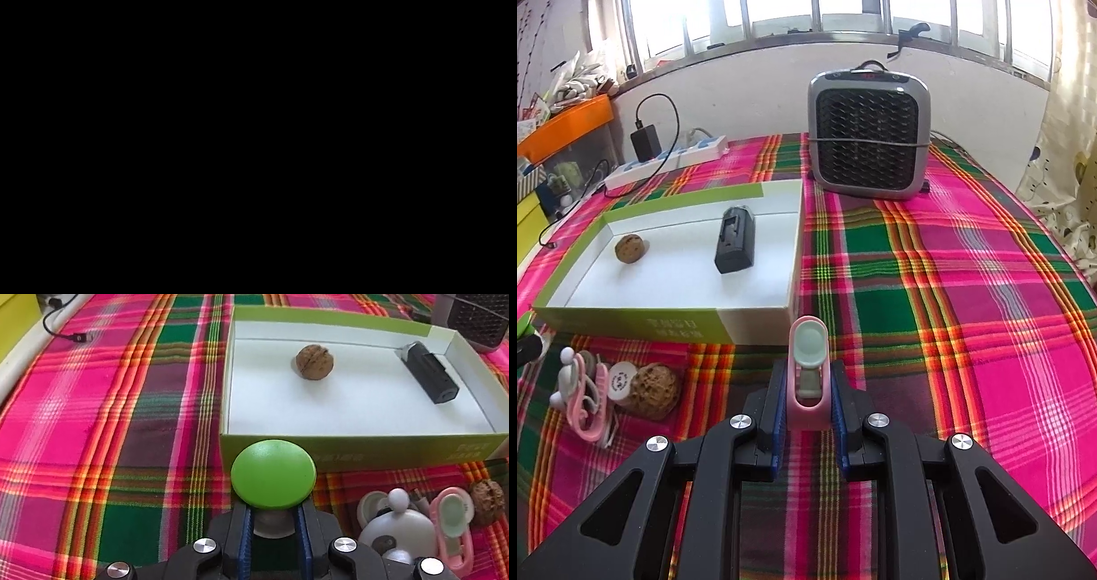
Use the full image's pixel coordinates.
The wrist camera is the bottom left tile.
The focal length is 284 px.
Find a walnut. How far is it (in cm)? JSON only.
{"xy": [314, 361], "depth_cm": 20.9}
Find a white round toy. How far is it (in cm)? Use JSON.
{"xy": [399, 528], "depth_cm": 11.9}
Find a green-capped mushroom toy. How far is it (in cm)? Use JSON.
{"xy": [273, 473], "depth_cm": 10.7}
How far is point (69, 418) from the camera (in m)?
0.18
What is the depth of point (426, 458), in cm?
16.5
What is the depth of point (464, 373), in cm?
24.4
